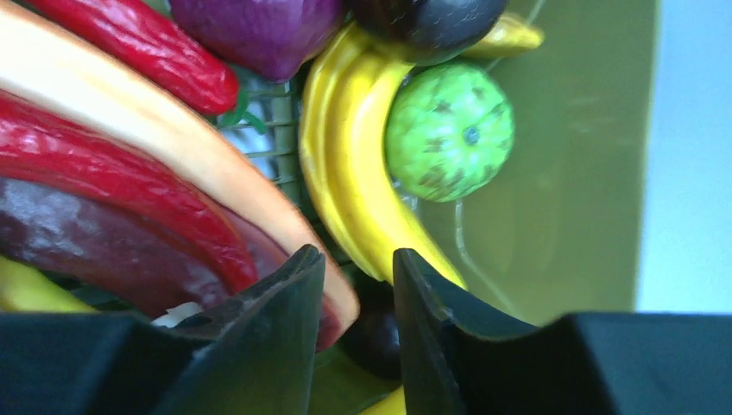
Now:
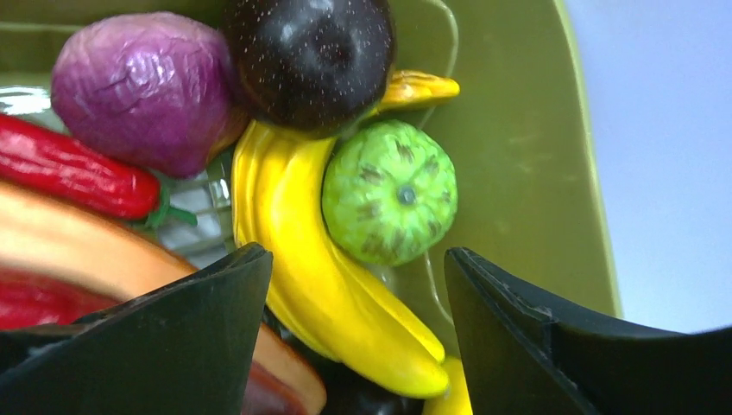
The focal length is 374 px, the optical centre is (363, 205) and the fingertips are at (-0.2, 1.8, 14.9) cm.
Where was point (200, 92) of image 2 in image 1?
out of view
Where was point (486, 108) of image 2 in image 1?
[555, 65]
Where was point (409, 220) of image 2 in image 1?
[470, 160]
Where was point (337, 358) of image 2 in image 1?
[381, 276]
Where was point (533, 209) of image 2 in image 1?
[579, 168]
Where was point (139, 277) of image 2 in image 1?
[220, 170]
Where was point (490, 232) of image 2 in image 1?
[530, 184]
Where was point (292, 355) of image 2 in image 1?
[337, 273]
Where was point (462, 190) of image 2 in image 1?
[516, 140]
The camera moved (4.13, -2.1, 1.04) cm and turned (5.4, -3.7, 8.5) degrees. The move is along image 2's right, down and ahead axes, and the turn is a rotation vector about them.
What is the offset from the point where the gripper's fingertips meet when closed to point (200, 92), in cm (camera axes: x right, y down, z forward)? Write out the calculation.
Same point in image 1: out of view, so can't triangulate
Estimated depth ≈ 13.5 cm
Right of the camera = (x - centre x) × depth / focal length = (200 - 363) × 13.5 / 374 = -5.9 cm
Down from the camera = (y - centre y) × depth / focal length = (92 - 205) × 13.5 / 374 = -4.1 cm
From the fingertips = (right, down, depth) - fingertips = (-5.9, -4.1, 13.5) - (-0.2, 1.8, 14.9) = (-5.7, -5.9, -1.4) cm
Between the fingers? no
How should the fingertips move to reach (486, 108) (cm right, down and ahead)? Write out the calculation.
Same point in image 1: (555, 65)
Lens distortion: small
Without the rotation = (555, 65) rotated by (-5.4, 3.7, -8.5) degrees = (559, 72)
Parallax in x = 559 - 486 = 73 px
Pixels from centre = 559 - 363 = 196 px
Depth = (focal length × move right - pixels from centre × move ahead) / parallax = (374 × 4.13 - 196 × 1.04) / 73 = (1544.62 - 203.84) / 73 = 1340.78 / 73 = 18.4 cm
Right of the camera = (x - centre x) × depth / focal length = (486 - 363) × 18.4 / 374 = 6.1 cm
Down from the camera = (y - centre y) × depth / focal length = (108 - 205) × 18.4 / 374 = -4.8 cm
From the fingertips = (right, down, depth) - fingertips = (6.1, -4.8, 18.4) - (-0.2, 1.8, 14.9) = (6.3, -6.6, 3.5) cm
Between the fingers? no
